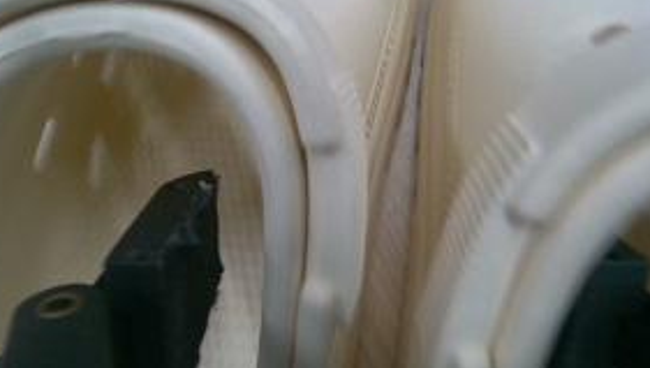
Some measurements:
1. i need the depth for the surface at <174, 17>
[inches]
Around 3.5 inches
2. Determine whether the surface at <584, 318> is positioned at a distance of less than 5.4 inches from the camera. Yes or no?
Yes
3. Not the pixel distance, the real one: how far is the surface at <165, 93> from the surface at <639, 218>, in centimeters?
Around 16.2 centimeters
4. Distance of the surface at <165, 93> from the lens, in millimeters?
Around 185 millimeters
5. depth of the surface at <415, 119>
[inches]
Around 6.5 inches
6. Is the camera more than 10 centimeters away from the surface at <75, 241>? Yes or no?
Yes
